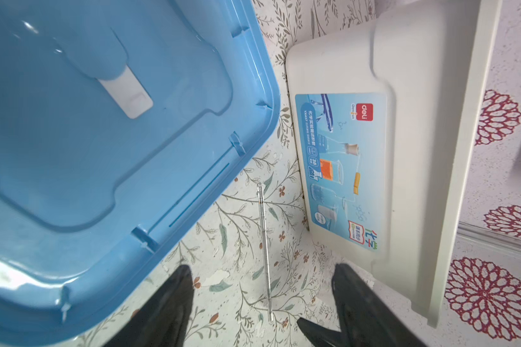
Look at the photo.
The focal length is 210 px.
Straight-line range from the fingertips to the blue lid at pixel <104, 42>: 15.1 cm.
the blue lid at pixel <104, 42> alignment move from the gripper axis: 9.4 cm left, then 8.6 cm up.
